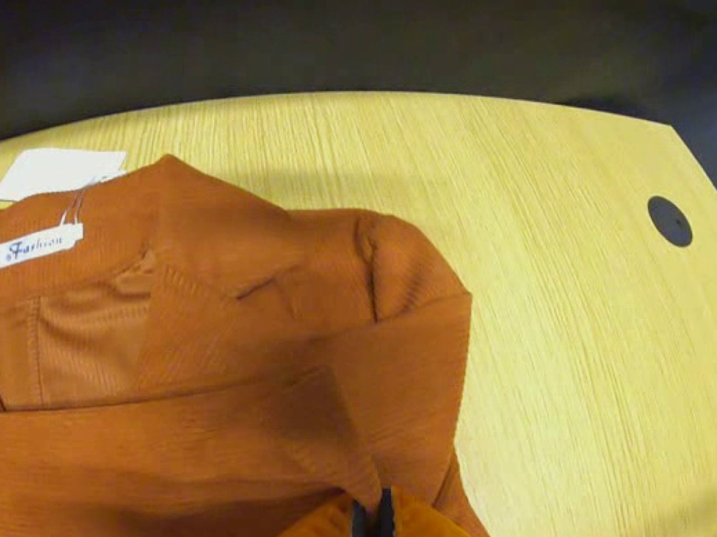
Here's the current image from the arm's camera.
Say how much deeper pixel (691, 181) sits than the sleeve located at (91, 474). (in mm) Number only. 184
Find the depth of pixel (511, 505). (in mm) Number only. 184
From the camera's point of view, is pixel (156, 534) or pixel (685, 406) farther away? pixel (685, 406)
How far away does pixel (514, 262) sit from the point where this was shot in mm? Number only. 250
